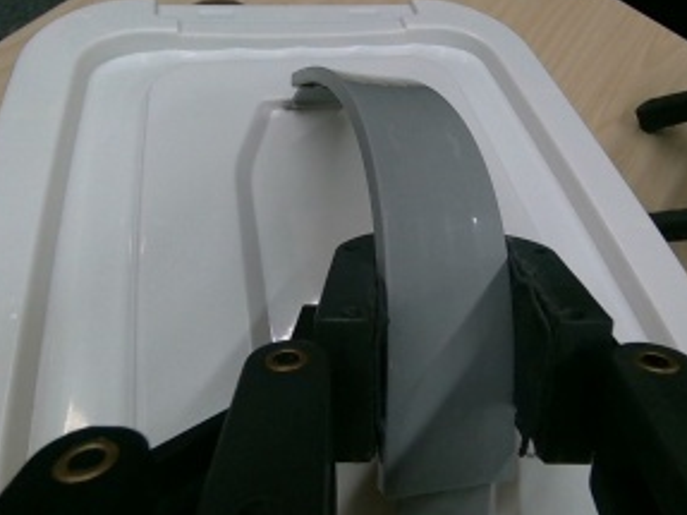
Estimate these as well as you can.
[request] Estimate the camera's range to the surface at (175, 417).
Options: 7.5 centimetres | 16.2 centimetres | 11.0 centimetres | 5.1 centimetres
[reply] 16.2 centimetres
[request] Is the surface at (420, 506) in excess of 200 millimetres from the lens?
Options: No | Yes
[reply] No
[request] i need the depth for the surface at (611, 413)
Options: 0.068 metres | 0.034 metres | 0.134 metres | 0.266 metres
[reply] 0.068 metres
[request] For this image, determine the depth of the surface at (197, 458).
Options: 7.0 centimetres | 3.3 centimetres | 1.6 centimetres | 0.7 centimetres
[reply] 7.0 centimetres
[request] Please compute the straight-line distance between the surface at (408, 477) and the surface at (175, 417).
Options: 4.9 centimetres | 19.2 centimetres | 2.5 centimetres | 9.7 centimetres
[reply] 9.7 centimetres
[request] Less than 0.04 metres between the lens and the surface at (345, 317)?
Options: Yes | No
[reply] No
